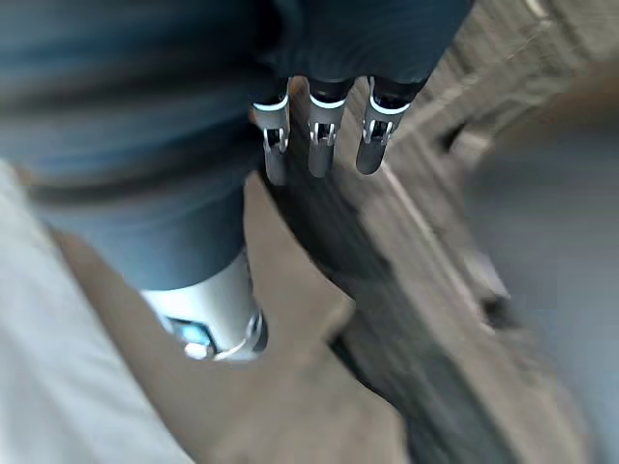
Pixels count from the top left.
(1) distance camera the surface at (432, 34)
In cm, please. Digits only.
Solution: 6.4
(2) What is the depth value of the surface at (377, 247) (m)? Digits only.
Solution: 0.651
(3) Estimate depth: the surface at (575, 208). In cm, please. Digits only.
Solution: 12.5
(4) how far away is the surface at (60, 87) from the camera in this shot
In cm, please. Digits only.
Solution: 5.5
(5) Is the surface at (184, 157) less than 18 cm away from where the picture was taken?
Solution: yes
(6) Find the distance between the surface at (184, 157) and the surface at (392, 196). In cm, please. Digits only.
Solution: 59.6
